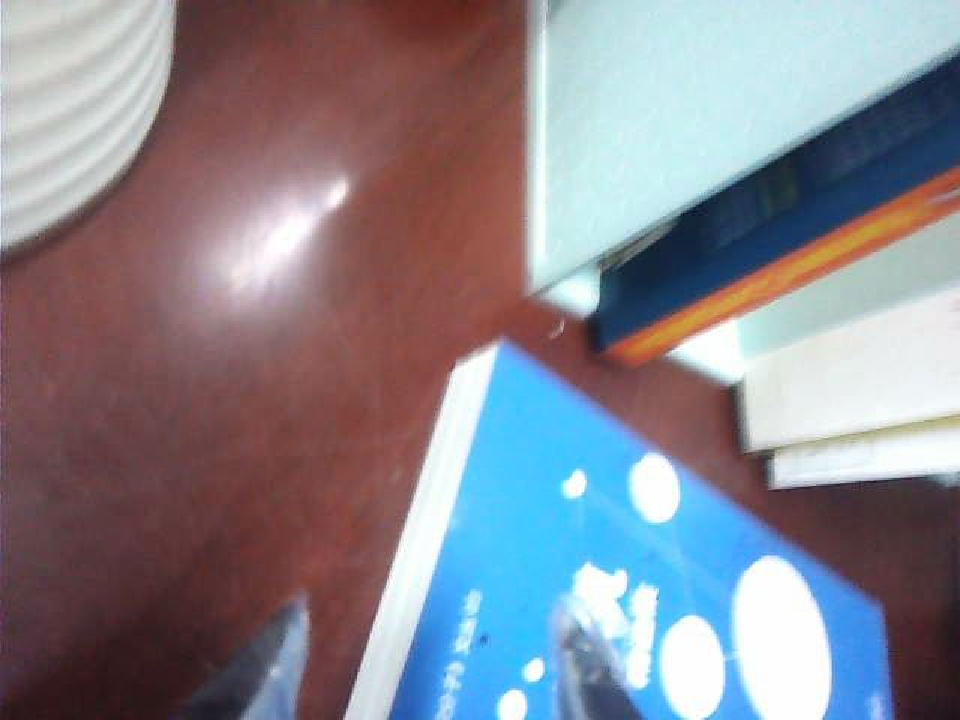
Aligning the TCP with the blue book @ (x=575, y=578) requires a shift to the right.
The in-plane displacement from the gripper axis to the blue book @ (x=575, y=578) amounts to 3.1 centimetres right and 6.1 centimetres down.
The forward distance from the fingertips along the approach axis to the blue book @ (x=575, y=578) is 6.8 centimetres.
